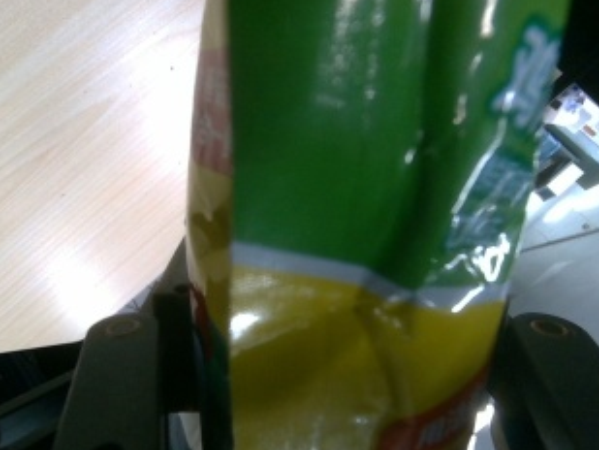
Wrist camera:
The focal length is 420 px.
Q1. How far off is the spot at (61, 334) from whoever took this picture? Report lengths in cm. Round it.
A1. Maybe 33 cm.

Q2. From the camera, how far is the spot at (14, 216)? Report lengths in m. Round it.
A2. The camera is 0.21 m from the spot at (14, 216).

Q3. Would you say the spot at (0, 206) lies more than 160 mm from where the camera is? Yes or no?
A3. Yes.

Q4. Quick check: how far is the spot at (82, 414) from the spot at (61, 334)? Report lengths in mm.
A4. roughly 328 mm

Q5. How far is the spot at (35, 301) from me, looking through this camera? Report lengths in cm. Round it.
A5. It's about 27 cm away.

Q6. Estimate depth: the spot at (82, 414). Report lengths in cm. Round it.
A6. 5 cm from the camera.

